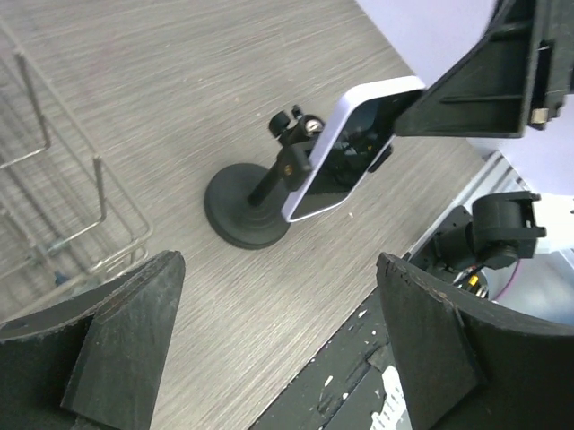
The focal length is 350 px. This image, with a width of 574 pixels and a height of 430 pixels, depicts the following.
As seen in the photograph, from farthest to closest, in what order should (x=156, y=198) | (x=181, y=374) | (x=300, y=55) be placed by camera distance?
(x=300, y=55) > (x=156, y=198) > (x=181, y=374)

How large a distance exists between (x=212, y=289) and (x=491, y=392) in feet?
1.13

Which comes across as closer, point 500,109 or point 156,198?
point 500,109

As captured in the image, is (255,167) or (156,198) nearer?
(156,198)

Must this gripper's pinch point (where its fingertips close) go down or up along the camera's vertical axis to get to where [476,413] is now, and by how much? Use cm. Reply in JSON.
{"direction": "down", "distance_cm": 2.5}

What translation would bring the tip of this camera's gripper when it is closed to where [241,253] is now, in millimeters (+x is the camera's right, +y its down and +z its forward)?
(-51, 25, 268)

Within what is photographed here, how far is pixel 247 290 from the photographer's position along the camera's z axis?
40.4 centimetres

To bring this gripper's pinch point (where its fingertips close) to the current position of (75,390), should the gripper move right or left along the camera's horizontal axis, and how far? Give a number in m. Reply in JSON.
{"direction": "left", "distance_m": 0.041}

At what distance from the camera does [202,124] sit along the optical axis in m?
0.46

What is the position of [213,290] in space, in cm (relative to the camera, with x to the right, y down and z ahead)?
(-8.2, 8.1, 38.8)

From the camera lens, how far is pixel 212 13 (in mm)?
530

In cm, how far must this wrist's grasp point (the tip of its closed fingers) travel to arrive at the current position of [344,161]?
14.6

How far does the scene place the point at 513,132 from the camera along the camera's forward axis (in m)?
0.21

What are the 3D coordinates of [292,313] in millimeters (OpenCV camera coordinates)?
(6, 115, 416)

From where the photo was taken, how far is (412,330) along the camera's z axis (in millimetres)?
110

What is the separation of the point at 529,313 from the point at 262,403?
48.6 centimetres

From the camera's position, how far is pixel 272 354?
1.279 ft

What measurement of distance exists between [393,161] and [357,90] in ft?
1.29

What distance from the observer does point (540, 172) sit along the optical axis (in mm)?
689

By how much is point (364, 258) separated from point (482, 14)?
0.48 metres

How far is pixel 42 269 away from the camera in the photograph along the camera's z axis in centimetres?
33.0

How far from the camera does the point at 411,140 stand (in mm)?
618

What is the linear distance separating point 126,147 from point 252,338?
0.854 ft

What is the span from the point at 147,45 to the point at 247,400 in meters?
0.46

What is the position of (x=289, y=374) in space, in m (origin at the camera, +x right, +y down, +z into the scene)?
(0.002, 0.176, 0.390)

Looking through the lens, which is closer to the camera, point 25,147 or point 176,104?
point 25,147

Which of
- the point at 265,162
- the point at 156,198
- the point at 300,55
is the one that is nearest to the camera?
the point at 156,198
